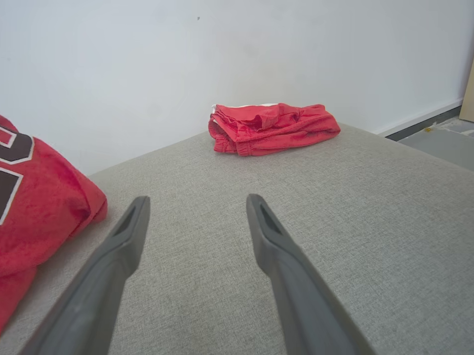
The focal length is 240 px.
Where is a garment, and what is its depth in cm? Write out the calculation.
Location: (251, 129)
Opposite edges: (209, 131), (339, 128)
Apparent span = √((339 - 209)² + (131 - 128)²) = 130 px
Actual span ≈ 18.9 cm
Distance = focal length × actual span / apparent span = 240 × 18.9 / 130 = 34.9 cm
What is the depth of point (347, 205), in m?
0.227
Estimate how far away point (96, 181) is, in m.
0.415
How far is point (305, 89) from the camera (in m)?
0.685
